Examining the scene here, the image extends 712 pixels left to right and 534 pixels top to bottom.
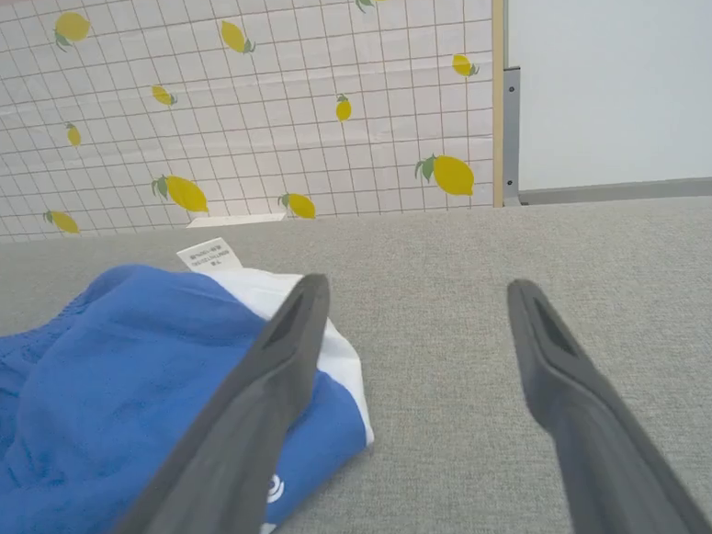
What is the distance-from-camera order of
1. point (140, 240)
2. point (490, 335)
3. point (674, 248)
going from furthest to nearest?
point (140, 240), point (674, 248), point (490, 335)

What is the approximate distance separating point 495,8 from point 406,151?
29.5 centimetres

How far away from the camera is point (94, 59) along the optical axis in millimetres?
900

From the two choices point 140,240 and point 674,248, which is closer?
point 674,248

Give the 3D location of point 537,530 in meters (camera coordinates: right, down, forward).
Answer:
(0.070, 0.101, 0.170)

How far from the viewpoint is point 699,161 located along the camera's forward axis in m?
0.955

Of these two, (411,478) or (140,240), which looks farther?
(140,240)

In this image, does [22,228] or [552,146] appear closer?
[552,146]

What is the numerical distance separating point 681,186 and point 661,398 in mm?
1039

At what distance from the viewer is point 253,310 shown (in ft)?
0.721

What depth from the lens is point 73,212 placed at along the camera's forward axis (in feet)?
3.682

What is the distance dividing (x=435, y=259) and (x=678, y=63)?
90.4cm

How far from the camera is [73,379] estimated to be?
196 mm

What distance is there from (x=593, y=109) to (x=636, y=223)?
735mm

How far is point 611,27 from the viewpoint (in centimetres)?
85.1

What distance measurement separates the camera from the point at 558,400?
0.248ft

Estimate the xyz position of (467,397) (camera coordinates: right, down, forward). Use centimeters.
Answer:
(5.6, 6.5, 22.6)

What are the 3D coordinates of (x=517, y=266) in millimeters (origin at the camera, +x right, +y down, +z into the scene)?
(118, -1, 319)

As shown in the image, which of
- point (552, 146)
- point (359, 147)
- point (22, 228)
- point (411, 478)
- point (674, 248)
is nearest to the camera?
point (411, 478)

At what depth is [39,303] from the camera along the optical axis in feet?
1.263

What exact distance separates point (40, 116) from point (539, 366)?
1191mm

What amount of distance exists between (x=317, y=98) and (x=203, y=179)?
320 millimetres

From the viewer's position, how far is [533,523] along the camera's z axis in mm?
172
